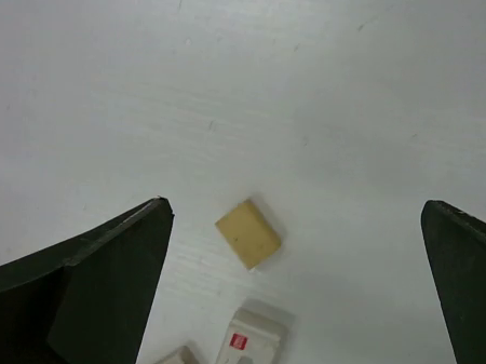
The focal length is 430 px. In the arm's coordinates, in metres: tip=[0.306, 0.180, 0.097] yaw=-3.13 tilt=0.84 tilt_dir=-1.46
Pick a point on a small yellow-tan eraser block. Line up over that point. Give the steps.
Small yellow-tan eraser block: at (253, 240)
Where the gripper would land: (315, 183)
Error right in the picture ≈ -0.034 m
Error up in the picture ≈ -0.032 m
Picture right, in the arm's axes = (cos(yaw), sin(yaw)) = (cos(-3.13), sin(-3.13)) = (-1.000, -0.012)
Picture up, in the arm's axes = (-sin(yaw), cos(yaw)) = (0.012, -1.000)
Move = error right * picture right + error up * picture up = -0.034 * (-1.000, -0.012) + (-0.032) * (0.012, -1.000) = (0.034, 0.032) m
Target = tip + move = (0.306, 0.180) + (0.034, 0.032) = (0.340, 0.212) m
Length of the move = sqrt(0.034^2 + 0.032^2) = 0.047 m
Lined up already (within 0.02 m)? 0.047 >= 0.02, so no
